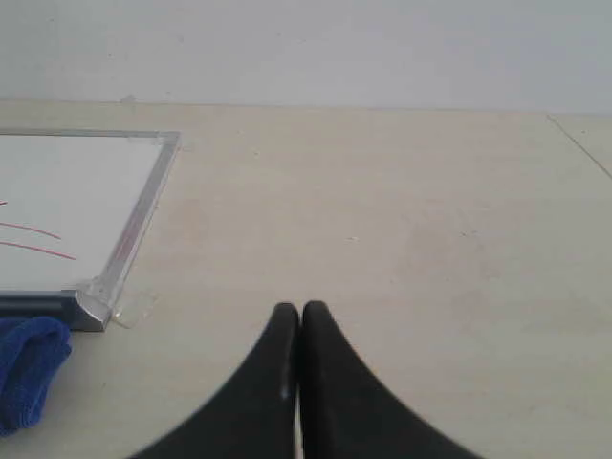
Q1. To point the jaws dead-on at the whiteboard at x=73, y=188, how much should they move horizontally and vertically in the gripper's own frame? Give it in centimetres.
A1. left: 22.8 centimetres, down: 7.5 centimetres

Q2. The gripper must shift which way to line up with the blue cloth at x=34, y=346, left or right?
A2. left

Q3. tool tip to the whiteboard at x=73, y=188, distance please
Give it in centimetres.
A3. 42.8 centimetres

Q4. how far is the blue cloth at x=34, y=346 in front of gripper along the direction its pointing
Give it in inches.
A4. 5.6 inches

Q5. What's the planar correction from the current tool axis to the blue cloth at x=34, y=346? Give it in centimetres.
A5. left: 16.2 centimetres, down: 10.7 centimetres

